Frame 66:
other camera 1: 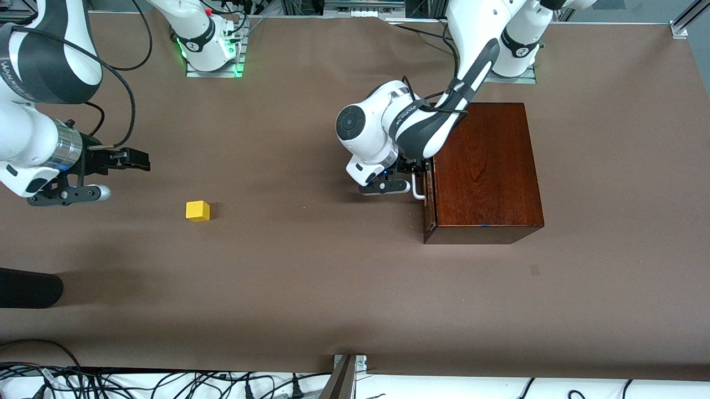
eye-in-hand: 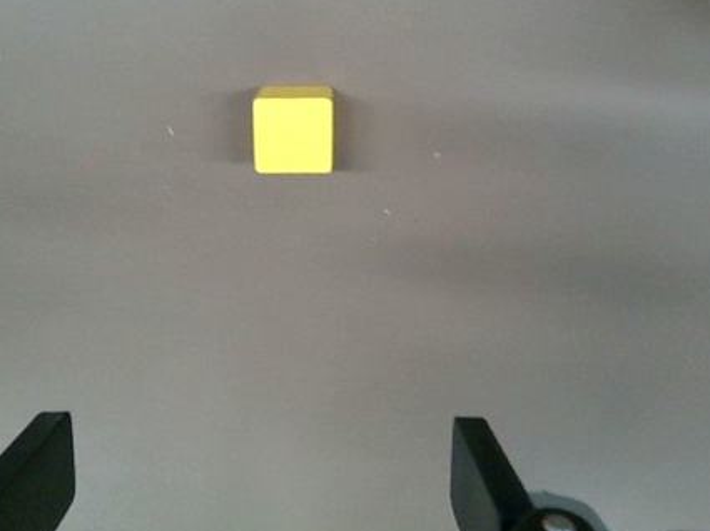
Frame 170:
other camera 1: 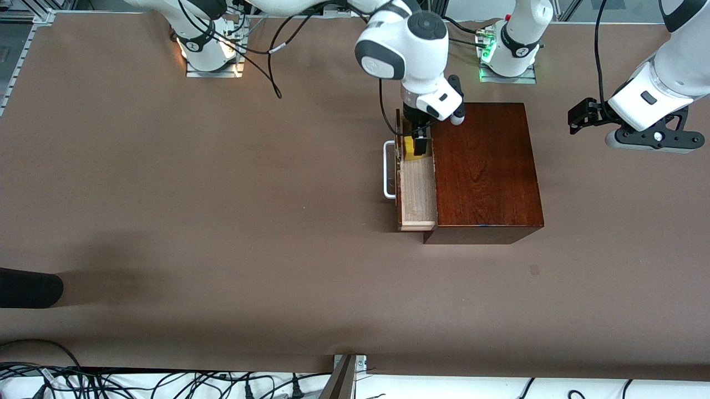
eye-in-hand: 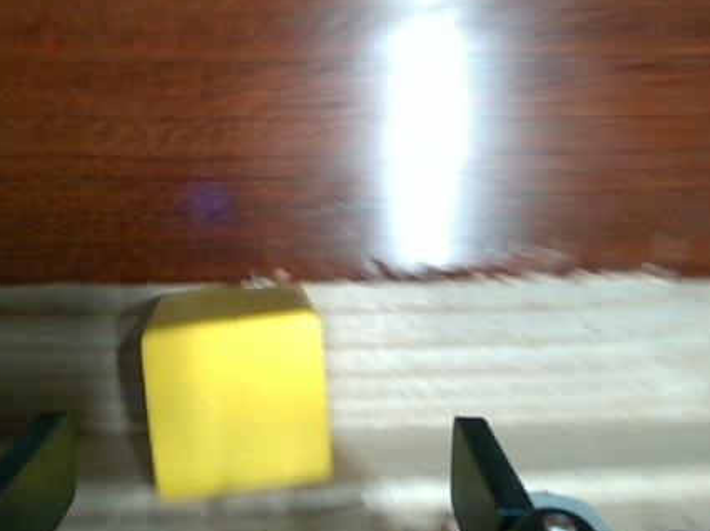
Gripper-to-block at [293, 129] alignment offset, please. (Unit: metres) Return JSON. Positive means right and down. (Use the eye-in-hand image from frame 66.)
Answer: {"right_m": 0.00, "down_m": -0.07}
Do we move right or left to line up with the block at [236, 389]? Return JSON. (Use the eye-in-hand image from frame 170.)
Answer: {"value": "left"}
